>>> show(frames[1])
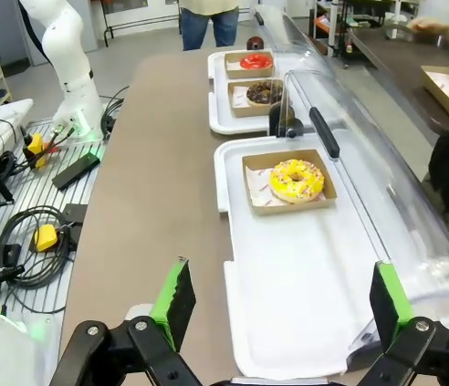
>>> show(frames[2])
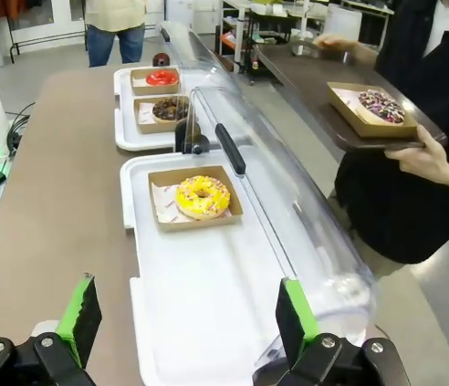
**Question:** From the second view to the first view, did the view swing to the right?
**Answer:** No

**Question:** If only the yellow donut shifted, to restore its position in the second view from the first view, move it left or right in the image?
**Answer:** Left

